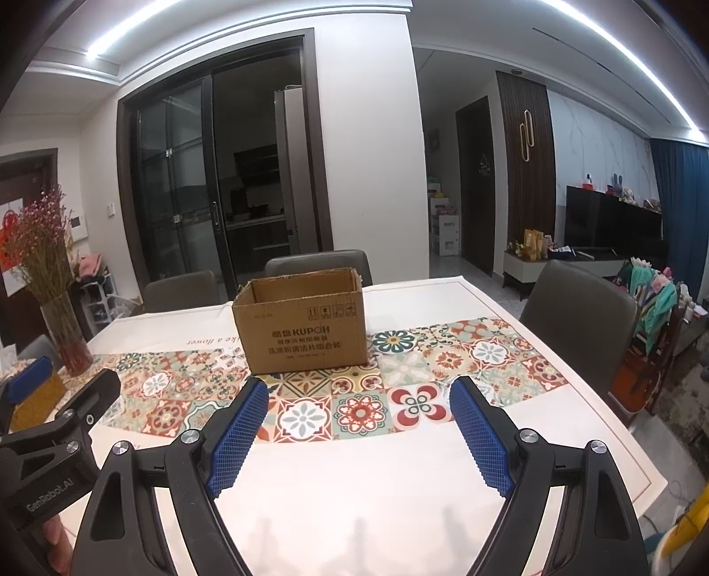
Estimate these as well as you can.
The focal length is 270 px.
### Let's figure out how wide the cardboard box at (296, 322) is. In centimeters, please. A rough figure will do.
~23 centimeters.

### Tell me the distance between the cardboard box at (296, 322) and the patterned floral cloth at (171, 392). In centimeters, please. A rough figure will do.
~32 centimeters.

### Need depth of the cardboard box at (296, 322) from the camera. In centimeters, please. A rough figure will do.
~46 centimeters.

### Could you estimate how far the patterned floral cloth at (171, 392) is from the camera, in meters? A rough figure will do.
~0.45 meters.

